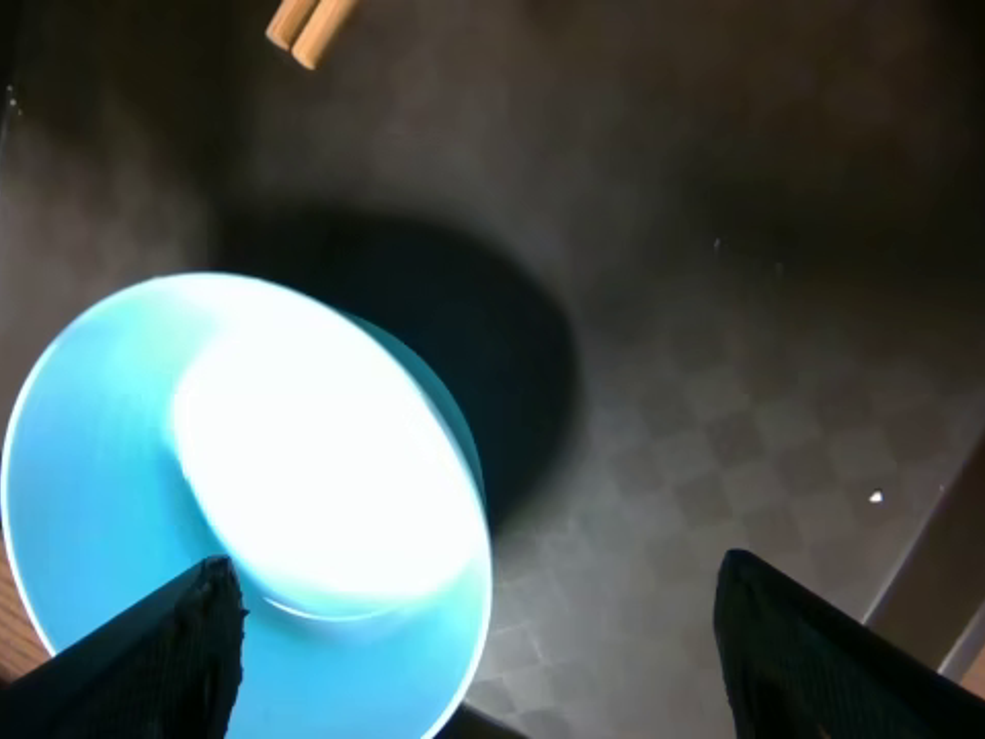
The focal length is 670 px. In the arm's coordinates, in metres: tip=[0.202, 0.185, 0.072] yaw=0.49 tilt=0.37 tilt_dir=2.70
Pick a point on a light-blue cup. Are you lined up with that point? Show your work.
Light-blue cup: pixel (107, 530)
Going straight down, the gripper lands at: (536, 459)
Offset right in the picture ≈ -0.112 m
Offset up in the picture ≈ -0.021 m
Picture right, in the arm's axes = (cos(yaw), sin(yaw)) = (cos(0.49), sin(0.49)) = (0.882, 0.471)
Picture up, in the arm's axes = (-sin(yaw), cos(yaw)) = (-0.471, 0.882)
Move = offset right × picture right + offset up × picture up = -0.112 × (0.882, 0.471) + (-0.021) × (-0.471, 0.882) = (-0.089, -0.071) m
Goal = tip + move = (0.202, 0.185) + (-0.089, -0.071) = (0.113, 0.114) m
Distance to move = √((-0.089)² + (-0.071)²) = 0.114 m
Lined up (within 0.02 m)? 0.114 ≥ 0.02, so no
